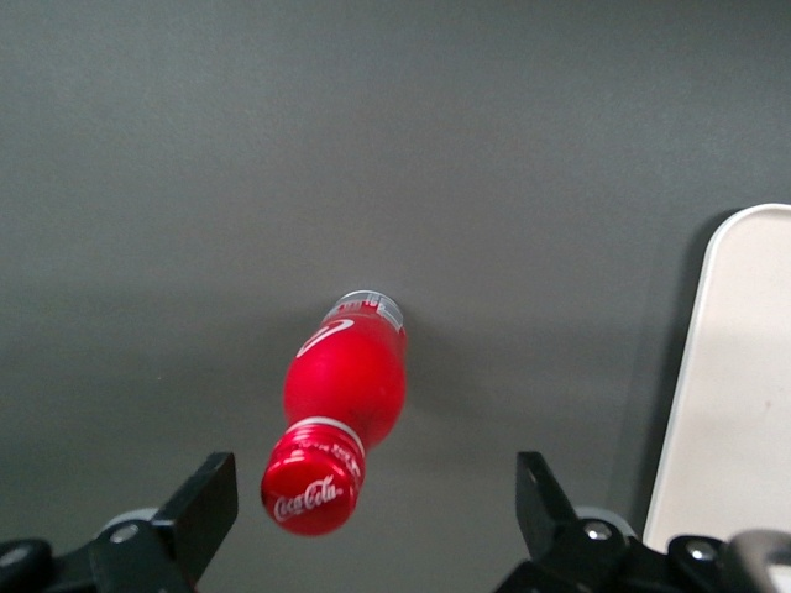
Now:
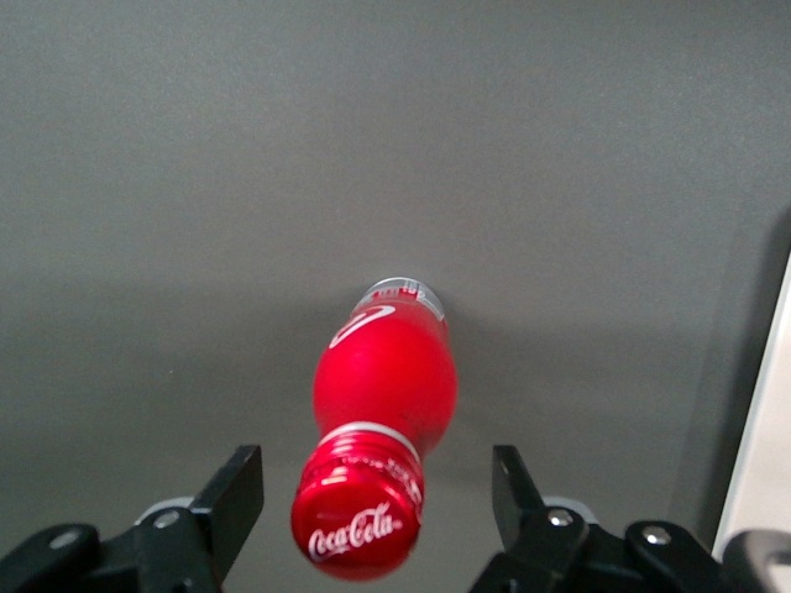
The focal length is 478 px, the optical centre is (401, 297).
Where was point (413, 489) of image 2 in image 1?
[353, 466]
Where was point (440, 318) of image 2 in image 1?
[398, 327]
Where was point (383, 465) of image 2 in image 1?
[329, 448]
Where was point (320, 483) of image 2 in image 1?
[283, 462]
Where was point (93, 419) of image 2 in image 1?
[87, 421]
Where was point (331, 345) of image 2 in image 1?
[298, 354]
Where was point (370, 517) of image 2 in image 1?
[319, 486]
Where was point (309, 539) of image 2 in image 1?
[274, 504]
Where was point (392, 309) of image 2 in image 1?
[351, 323]
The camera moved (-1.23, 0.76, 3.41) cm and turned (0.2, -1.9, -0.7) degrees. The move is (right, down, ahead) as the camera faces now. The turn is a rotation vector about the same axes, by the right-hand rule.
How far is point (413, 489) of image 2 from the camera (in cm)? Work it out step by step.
Match in image 1: (353, 466)
Lens distortion: small
Without the rotation = (353, 466) rotated by (-0.2, 1.9, 0.7) degrees = (367, 467)
Parallax in x = 367 - 413 = -46 px
Pixels from centre = 367 - 401 = -34 px
Depth = (focal length * move right - pixels from centre * move ahead) / parallax = (478 * (-1.23) - (-34) * 3.41) / (-46) = (-587.94 - (-115.94)) / (-46) = -472 / (-46) = 10.3 cm
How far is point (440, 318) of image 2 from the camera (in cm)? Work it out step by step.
Match in image 1: (398, 327)
Lens distortion: small
Without the rotation = (398, 327) rotated by (-0.2, 1.9, 0.7) degrees = (413, 329)
Parallax in x = 413 - 440 = -27 px
Pixels from centre = 413 - 401 = 12 px
Depth = (focal length * move right - pixels from centre * move ahead) / parallax = (478 * (-1.23) - 12 * 3.41) / (-27) = (-587.94 - 40.92) / (-27) = -628.86 / (-27) = 23.3 cm
